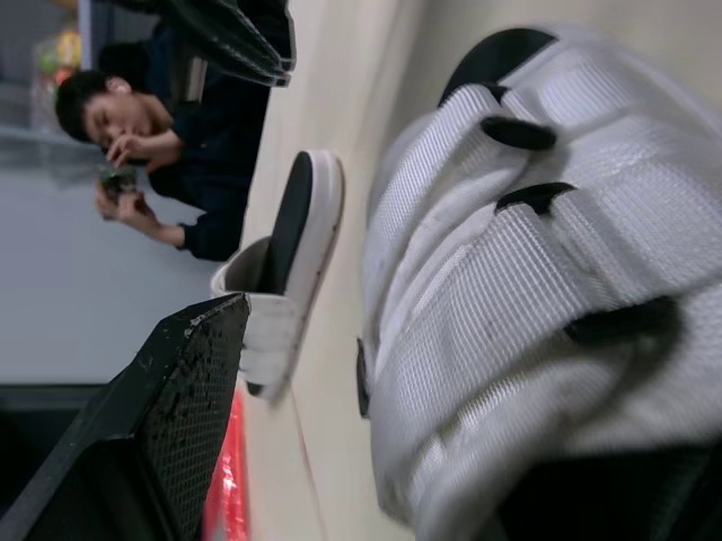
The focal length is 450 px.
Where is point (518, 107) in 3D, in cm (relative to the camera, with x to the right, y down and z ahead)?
(3.0, -3.1, 8.5)

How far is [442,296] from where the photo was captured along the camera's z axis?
0.072 metres

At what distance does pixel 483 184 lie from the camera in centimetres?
8.2

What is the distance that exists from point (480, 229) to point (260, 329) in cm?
31.1

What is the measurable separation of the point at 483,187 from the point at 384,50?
0.803 ft

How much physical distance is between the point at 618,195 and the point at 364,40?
0.305 metres

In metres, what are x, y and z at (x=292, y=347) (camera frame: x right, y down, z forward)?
(-0.058, 0.064, 0.373)

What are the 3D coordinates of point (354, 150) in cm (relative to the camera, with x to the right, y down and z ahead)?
(-0.5, -8.6, 31.3)

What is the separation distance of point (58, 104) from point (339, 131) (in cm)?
98.7

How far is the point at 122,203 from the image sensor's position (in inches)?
37.14

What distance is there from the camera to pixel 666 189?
0.061 metres

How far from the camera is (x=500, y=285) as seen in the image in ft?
0.209

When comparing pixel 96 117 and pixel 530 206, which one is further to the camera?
pixel 96 117

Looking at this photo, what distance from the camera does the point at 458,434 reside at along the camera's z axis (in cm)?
6.3

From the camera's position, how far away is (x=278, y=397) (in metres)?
0.408

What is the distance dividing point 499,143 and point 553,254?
0.092ft

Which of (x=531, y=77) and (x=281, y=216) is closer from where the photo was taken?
(x=531, y=77)

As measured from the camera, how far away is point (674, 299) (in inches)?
2.21

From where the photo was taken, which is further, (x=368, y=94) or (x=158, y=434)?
(x=368, y=94)

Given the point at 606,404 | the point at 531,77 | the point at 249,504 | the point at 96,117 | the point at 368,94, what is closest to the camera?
the point at 606,404

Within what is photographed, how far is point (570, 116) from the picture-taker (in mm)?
80

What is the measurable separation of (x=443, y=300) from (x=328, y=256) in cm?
26.7

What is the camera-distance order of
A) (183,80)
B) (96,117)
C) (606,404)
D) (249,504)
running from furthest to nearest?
(96,117), (249,504), (183,80), (606,404)
